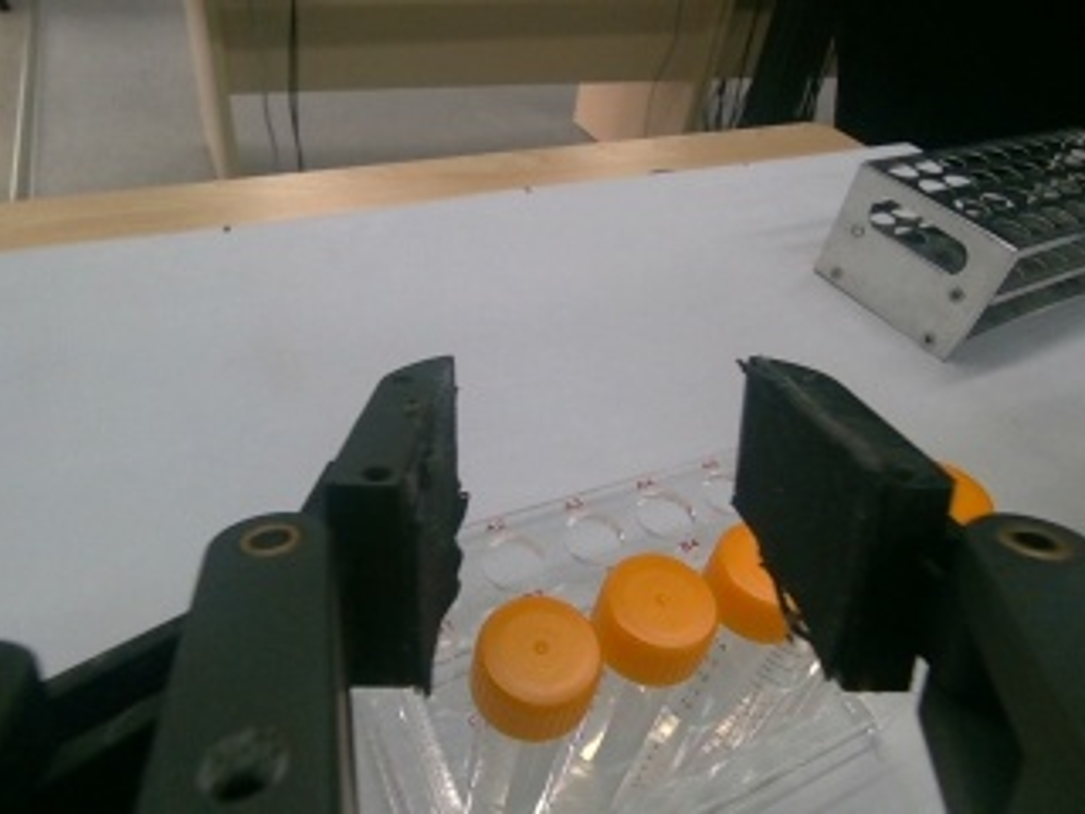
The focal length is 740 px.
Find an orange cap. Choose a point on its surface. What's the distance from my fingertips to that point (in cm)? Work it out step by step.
Where the fingertips would meet: pixel (590, 420), depth ≈ 11.2 cm
Orange cap: pixel (537, 652), depth ≈ 11.8 cm
Forward = object depth - fingertip depth = 11.8 - 11.2 = 0.6 cm
Right of the fingertips ≈ -0.8 cm
Down from the fingertips ≈ 3.7 cm
Distance = √(forward² + right² + down²) = √(0.6² + (-0.8)² + 3.7²) = 3.8 cm
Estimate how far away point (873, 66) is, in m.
1.403
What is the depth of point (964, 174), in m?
0.429
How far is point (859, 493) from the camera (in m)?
0.074
